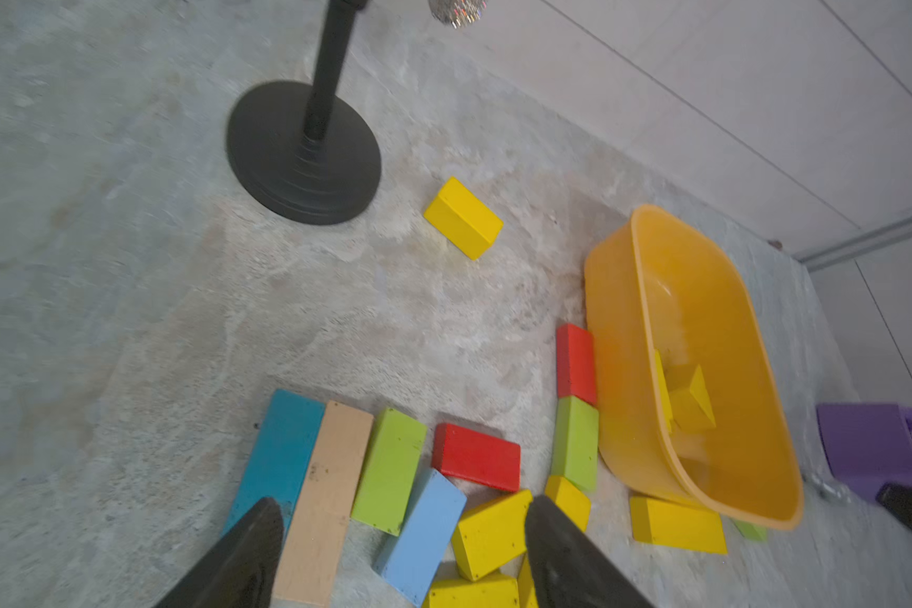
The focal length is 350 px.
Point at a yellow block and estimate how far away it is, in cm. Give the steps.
Pixel: (460, 216)
Edges: (437, 195), (491, 244)
Apparent span = sqrt((491 - 437)^2 + (244 - 195)^2) = 73 px
Physical span: about 5.4 cm
Depth = focal length * physical span / apparent span = 350 * 5.4 / 73 = 25.9 cm
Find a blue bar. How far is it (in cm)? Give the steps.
Pixel: (289, 431)
Edges: (249, 459), (304, 479)
Apparent span = sqrt((304 - 249)^2 + (479 - 459)^2) = 59 px
Physical span: about 2.8 cm
Depth = focal length * physical span / apparent span = 350 * 2.8 / 59 = 16.6 cm
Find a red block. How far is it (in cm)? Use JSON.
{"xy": [478, 457], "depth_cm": 22.0}
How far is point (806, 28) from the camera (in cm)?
36.0
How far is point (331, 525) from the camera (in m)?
0.177
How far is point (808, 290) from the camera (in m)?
0.551
